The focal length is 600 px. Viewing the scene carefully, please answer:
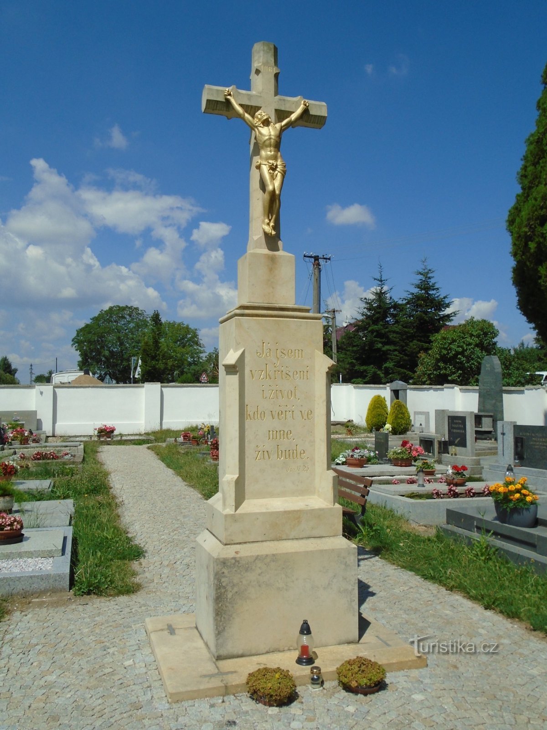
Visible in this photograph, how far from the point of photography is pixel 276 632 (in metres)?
4.08

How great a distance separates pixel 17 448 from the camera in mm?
17000

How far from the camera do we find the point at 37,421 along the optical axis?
23.8 meters

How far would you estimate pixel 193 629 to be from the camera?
177 inches

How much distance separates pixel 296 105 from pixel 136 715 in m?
4.43

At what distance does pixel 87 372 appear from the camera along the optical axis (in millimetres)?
62719

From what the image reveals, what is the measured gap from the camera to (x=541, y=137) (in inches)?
655

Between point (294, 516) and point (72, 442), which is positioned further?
point (72, 442)

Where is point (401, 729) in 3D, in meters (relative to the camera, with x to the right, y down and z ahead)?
(0.69, 1.96, 3.22)

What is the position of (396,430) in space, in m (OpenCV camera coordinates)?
(4.24, 2.27, 20.66)

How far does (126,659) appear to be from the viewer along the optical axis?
4.15 meters

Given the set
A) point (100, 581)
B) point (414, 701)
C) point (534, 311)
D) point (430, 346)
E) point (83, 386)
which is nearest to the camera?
point (414, 701)

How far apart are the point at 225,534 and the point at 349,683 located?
1.20m

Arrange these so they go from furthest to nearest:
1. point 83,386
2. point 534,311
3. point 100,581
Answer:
point 83,386
point 534,311
point 100,581

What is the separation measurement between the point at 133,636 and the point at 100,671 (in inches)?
25.6

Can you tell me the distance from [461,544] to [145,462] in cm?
1098

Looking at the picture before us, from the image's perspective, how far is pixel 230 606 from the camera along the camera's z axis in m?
3.98

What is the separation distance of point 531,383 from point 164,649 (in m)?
29.7

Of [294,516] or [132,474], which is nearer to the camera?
[294,516]

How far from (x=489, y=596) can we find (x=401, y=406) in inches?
625

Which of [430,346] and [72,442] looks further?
[430,346]

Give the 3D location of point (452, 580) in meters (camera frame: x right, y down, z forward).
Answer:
(1.75, 2.10, 5.86)

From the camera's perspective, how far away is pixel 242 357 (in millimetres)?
4324
